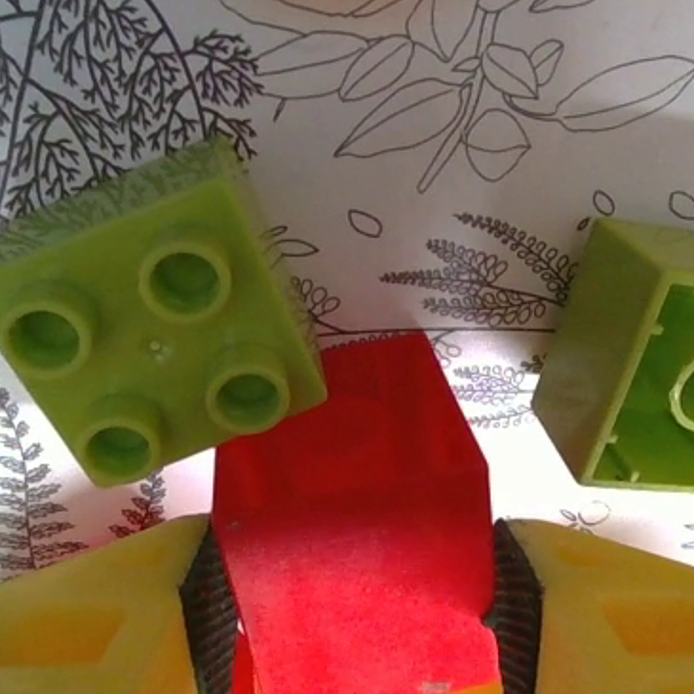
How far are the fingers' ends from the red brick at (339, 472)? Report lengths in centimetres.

1.4 cm

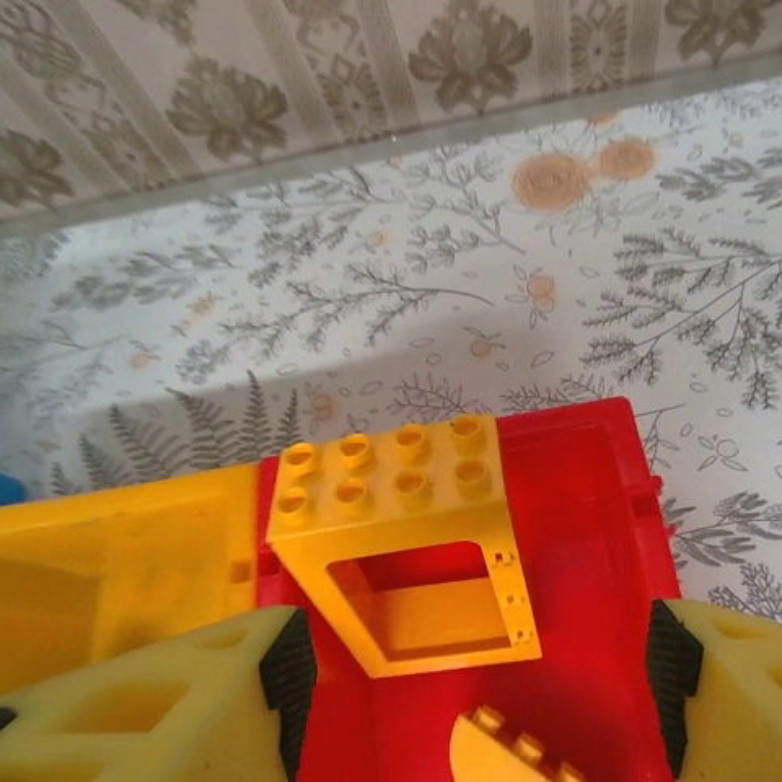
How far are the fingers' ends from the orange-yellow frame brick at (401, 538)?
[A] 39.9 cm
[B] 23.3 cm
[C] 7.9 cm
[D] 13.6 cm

C

